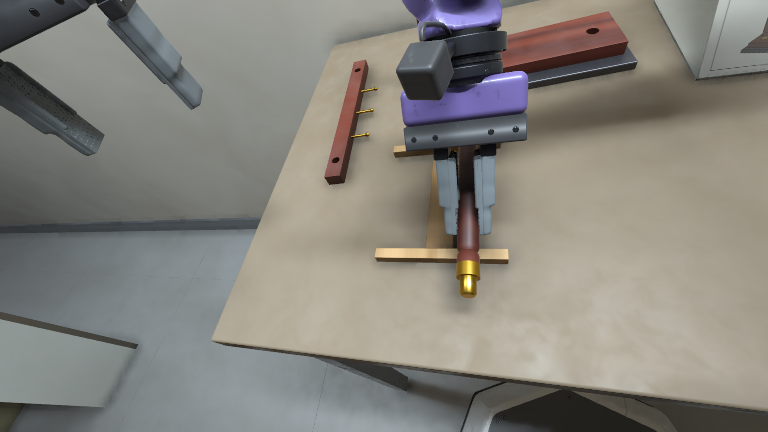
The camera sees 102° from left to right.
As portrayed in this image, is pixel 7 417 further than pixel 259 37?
Yes

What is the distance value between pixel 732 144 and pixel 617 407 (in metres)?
0.571

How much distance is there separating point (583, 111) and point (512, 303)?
27.0cm

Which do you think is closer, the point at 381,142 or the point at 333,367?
the point at 381,142

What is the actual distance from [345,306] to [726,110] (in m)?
0.466

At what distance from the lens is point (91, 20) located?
0.734 m

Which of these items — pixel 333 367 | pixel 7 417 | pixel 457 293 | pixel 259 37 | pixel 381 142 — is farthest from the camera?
pixel 7 417

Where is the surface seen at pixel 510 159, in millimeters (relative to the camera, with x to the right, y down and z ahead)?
(156, -70, 383)

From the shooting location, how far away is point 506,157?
38.6 centimetres

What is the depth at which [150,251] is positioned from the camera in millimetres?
1679

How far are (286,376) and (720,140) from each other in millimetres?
1230

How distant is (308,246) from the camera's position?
1.302 ft

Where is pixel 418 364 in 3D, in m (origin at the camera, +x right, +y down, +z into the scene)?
(0.032, 0.137, 0.286)

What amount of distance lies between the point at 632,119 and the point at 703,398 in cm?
29.0

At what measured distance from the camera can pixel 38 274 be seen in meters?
1.848

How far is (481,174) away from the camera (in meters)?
0.266

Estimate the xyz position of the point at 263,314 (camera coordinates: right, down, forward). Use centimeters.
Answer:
(-14.0, 11.4, 36.1)

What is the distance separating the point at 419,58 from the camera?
17.1 cm

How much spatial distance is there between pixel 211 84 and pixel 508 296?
91.0 cm

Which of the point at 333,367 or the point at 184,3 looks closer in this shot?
the point at 184,3

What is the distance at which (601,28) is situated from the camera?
1.387 ft

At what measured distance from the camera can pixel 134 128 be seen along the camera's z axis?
3.433 feet

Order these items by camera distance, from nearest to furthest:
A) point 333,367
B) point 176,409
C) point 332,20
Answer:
point 332,20
point 333,367
point 176,409
